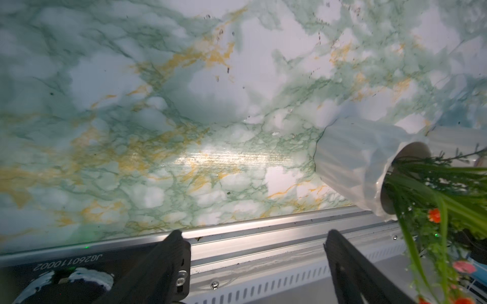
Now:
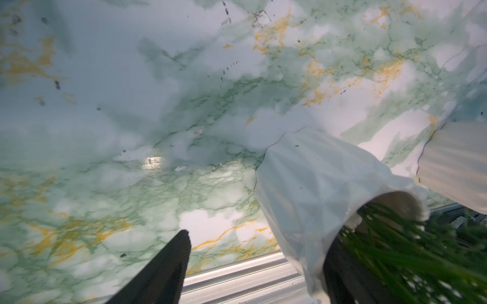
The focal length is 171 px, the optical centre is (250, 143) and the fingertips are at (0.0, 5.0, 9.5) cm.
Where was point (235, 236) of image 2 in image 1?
[295, 192]
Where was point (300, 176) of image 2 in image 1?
[361, 137]
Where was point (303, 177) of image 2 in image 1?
[363, 137]
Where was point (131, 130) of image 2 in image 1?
[256, 103]
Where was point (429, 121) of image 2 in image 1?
[424, 124]
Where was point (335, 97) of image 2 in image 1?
[369, 98]
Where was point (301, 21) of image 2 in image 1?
[356, 47]
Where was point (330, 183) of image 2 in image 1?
[383, 138]
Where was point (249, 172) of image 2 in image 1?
[312, 143]
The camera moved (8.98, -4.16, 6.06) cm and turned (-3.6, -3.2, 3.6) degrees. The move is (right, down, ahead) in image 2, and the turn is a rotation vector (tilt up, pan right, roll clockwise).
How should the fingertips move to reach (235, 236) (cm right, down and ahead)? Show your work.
Same point in image 1: (295, 192)
Lens distortion: small
With the camera's turn undone = (295, 192) rotated by (3.6, 3.2, -3.6) degrees = (307, 178)
Shift in x = 307 − 235 = 72 px
Pixels from centre = 307 − 250 = 57 px
Depth = (focal length × move right − pixels from centre × move ahead) ÷ shift = (171 × 8.98 − 57 × 6.06) ÷ 72 = (1535.58 − 345.42) ÷ 72 = 1190.16 ÷ 72 = 16.5 cm
Right of the camera ≈ -1.5 cm
Down from the camera ≈ 8.5 cm
From the fingertips = (right, down, depth) − fingertips = (-1.5, 8.5, 16.5) − (0.0, 5.0, 9.5) = (-1.5, 3.5, 7.0) cm
Is that point where the fingertips would close? no
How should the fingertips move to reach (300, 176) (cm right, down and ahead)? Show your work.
Same point in image 1: (361, 137)
Lens distortion: small
With the camera's turn undone = (361, 137) rotated by (3.6, 3.2, -3.6) degrees = (375, 118)
Shift in x = 375 − 300 = 75 px
Pixels from centre = 375 − 250 = 125 px
Depth = (focal length × move right − pixels from centre × move ahead) ÷ shift = (171 × 8.98 − 125 × 6.06) ÷ 75 = (1535.58 − 757.5) ÷ 75 = 778.08 ÷ 75 = 10.4 cm
Right of the camera = (x − centre x) × depth ÷ focal length = (300 − 250) × 10.4 ÷ 171 = 3.0 cm
Down from the camera = (y − centre y) × depth ÷ focal length = (176 − 143) × 10.4 ÷ 171 = 2.0 cm
From the fingertips = (right, down, depth) − fingertips = (3.0, 2.0, 10.4) − (0.0, 5.0, 9.5) = (3.0, -3.0, 0.9) cm
Is that point where the fingertips would close? no
